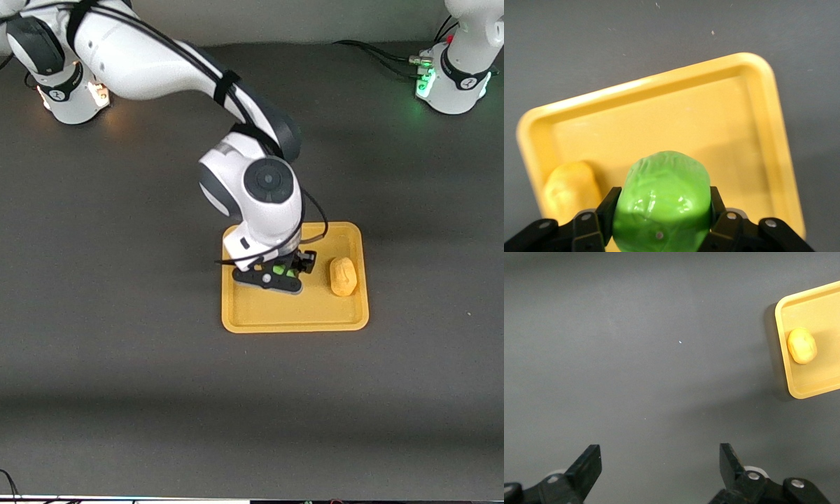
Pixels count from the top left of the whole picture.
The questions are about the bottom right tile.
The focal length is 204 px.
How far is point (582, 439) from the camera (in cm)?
56.1
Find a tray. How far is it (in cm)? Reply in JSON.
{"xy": [823, 310], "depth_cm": 51.4}
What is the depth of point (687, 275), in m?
0.494
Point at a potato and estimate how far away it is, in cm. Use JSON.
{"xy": [801, 345], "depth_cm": 47.5}
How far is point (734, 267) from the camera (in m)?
0.494
